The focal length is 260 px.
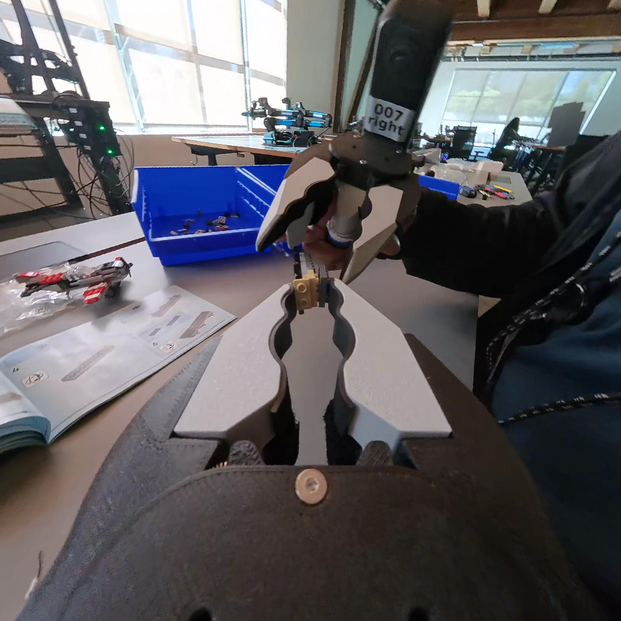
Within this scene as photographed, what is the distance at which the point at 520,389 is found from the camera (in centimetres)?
22.7

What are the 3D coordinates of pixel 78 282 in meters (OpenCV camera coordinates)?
(-0.296, -0.036, 0.332)

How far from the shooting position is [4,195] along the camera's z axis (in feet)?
5.285

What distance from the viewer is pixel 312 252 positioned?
0.264 m

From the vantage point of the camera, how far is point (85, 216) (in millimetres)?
1729

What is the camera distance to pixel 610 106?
4.502m

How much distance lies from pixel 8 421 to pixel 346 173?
30.2cm

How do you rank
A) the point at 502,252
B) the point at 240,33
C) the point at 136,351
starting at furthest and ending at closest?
the point at 240,33, the point at 502,252, the point at 136,351

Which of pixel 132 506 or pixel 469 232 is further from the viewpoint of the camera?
pixel 469 232

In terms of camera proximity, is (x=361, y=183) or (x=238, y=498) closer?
(x=238, y=498)

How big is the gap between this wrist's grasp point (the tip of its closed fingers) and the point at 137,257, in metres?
0.424

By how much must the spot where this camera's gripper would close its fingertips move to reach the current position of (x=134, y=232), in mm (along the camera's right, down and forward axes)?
(-360, -143, 379)

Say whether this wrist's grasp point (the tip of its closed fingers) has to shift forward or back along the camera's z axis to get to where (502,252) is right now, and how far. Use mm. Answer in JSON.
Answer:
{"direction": "forward", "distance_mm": 164}

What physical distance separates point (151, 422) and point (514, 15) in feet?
26.121

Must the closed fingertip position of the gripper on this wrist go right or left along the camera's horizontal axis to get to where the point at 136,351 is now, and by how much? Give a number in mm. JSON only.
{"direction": "left", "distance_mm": 186}

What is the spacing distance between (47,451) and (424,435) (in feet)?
0.888

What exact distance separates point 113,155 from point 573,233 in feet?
5.228

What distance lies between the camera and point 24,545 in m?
0.154

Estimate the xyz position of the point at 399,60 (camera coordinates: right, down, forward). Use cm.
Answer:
(6.0, -16.8, 17.5)

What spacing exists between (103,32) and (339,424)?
11.004ft

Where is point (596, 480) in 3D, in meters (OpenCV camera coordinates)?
(0.168, 0.100, 0.153)

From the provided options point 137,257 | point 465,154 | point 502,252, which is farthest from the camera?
point 465,154

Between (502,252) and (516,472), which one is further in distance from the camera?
(502,252)

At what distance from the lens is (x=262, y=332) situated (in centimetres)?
9.6

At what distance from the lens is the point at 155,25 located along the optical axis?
228.6cm

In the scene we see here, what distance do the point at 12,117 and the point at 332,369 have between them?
1.518 m

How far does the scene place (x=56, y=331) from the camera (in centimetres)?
29.6
